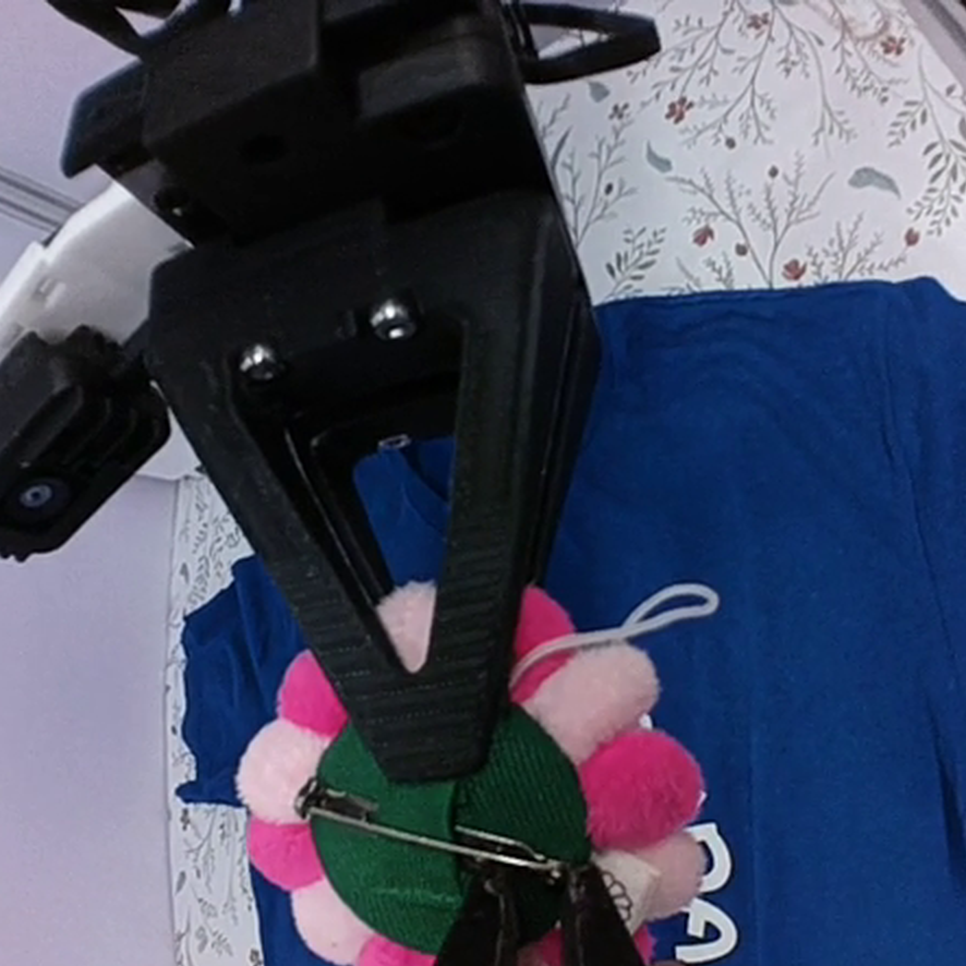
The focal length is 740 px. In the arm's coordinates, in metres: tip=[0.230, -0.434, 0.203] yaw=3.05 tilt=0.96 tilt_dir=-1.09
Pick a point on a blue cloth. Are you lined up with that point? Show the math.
Blue cloth: pixel (958, 513)
Where the gripper would land if it went straight down: (538, 895)
Gap right in the picture ≈ 0.044 m
Gap up in the picture ≈ 0.097 m
Picture right, in the arm's axes = (cos(yaw), sin(yaw)) = (cos(3.05), sin(3.05)) = (-0.996, 0.091)
Picture up, in the arm's axes = (-sin(yaw), cos(yaw)) = (-0.091, -0.996)
Move = gap right × picture right + gap up × picture up = 0.044 × (-0.996, 0.091) + 0.097 × (-0.091, -0.996) = (-0.053, -0.093) m
Goal = tip + move = (0.230, -0.434) + (-0.053, -0.093) = (0.177, -0.527) m
Distance to move = √((-0.053)² + (-0.093)²) = 0.107 m
Lined up (within 0.02 m)? 0.107 ≥ 0.02, so no
